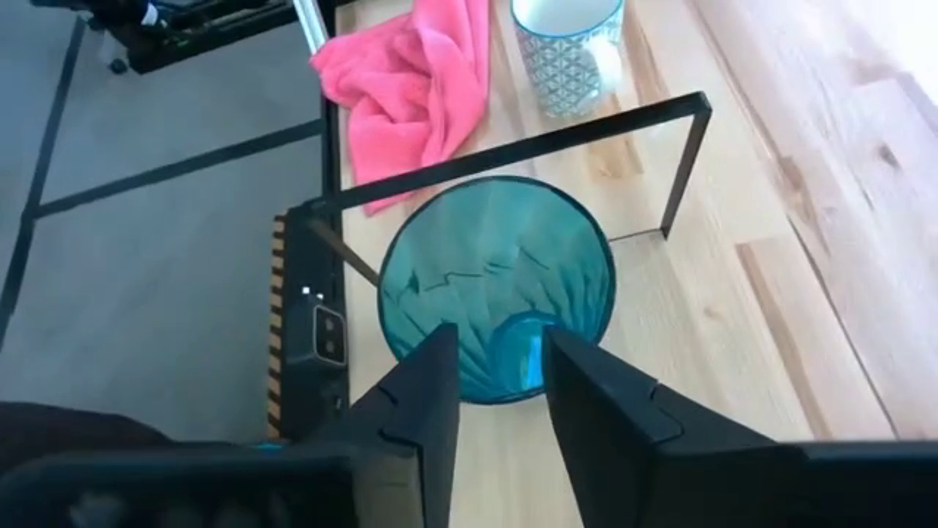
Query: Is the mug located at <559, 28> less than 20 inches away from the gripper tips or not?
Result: Yes.
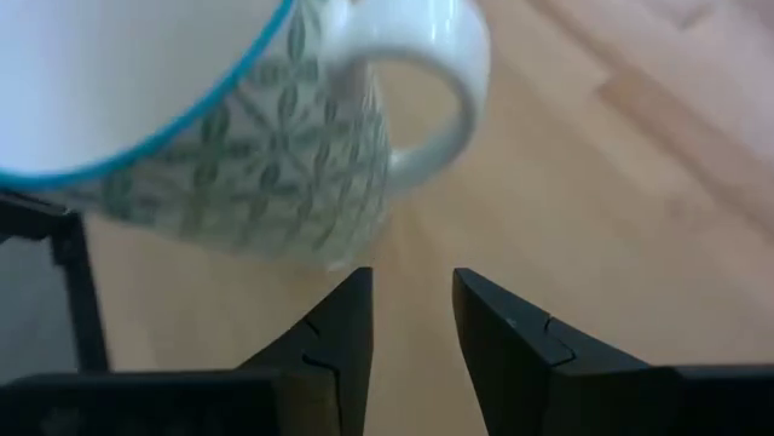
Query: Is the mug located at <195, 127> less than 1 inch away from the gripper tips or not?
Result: No.
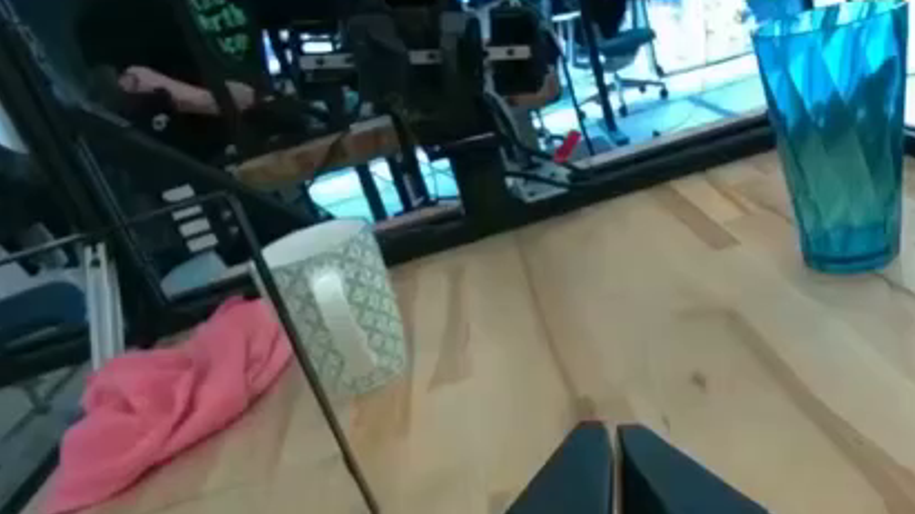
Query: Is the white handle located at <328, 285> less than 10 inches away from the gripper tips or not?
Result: No.
